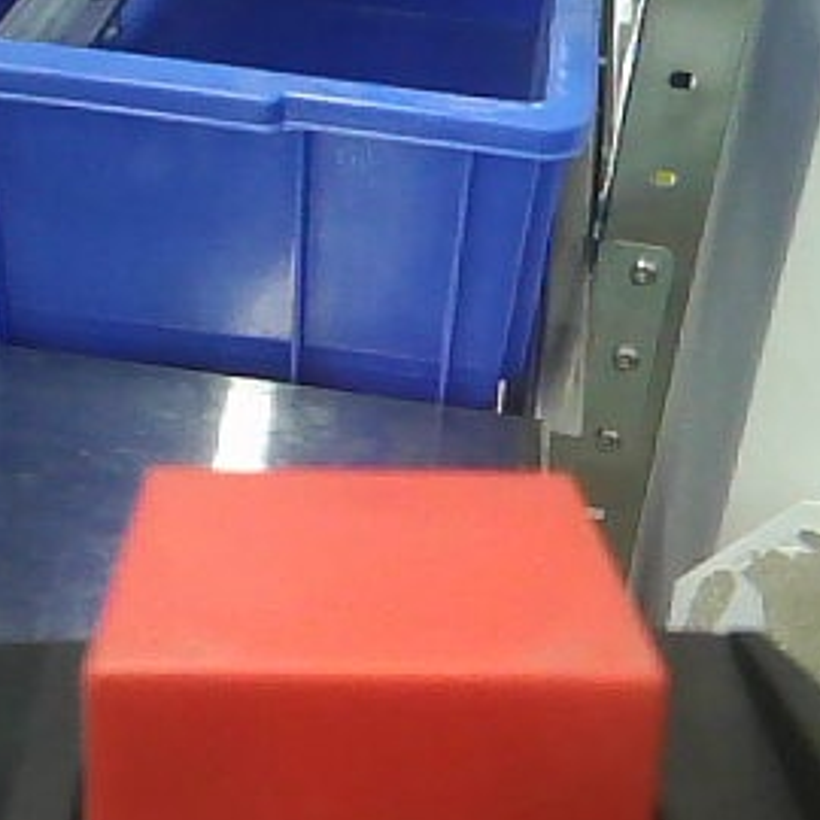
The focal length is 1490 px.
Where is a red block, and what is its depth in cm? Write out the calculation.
Location: (375, 687)
Endpoints: (86, 791), (654, 791)
Size in pixels = 654 − 86 = 568 px
Physical size ≈ 3.2 cm
Distance = focal length × physical size / size in pixels = 1490 × 3.2 / 568 = 8.4 cm
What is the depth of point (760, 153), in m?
0.87
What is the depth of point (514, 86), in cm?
94.4
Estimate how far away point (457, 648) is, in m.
0.08
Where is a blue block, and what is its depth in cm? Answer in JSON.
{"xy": [296, 177], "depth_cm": 60.0}
